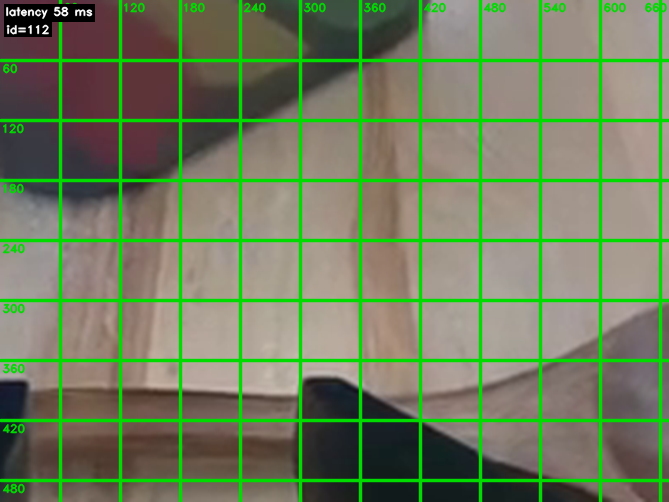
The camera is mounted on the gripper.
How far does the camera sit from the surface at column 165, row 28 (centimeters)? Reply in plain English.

Maybe 21.4 cm.

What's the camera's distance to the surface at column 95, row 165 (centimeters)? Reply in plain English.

That's 22.3 cm.

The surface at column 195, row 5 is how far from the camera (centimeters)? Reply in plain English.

Depth: 21.6 cm.

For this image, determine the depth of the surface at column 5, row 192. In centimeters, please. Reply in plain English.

Estimated at 22.7 cm.

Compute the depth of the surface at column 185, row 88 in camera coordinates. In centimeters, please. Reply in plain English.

Roughly 22.6 cm from the viewpoint.

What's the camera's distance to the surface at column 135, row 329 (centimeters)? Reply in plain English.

20.1 cm.

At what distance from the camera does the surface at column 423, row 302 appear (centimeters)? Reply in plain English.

It's 21.2 cm away.

